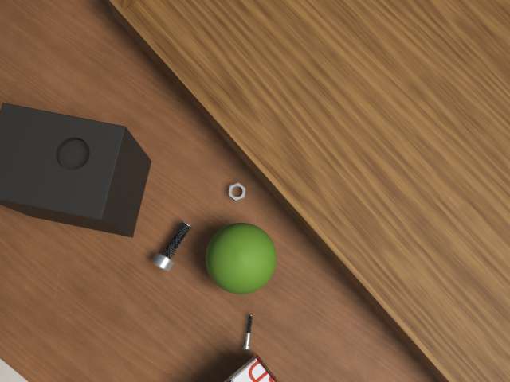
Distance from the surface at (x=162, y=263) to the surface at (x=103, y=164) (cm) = 7.7
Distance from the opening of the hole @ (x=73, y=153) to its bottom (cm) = 0.4
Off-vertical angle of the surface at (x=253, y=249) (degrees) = 67
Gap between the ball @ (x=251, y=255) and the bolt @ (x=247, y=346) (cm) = 1.6
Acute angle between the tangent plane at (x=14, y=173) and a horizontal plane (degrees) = 0
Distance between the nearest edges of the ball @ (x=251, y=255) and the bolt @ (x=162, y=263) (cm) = 1.8
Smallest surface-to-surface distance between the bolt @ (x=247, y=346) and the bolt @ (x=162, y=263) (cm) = 5.3
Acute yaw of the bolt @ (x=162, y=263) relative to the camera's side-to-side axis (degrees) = 58
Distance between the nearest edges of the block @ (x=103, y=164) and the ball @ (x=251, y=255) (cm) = 4.8
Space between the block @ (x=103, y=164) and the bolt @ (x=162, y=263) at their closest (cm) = 1.9
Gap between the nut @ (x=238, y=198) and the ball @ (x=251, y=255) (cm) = 1.9
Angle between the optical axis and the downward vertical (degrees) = 11
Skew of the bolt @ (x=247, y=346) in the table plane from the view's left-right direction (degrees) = 82
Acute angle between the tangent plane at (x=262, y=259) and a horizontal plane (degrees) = 39
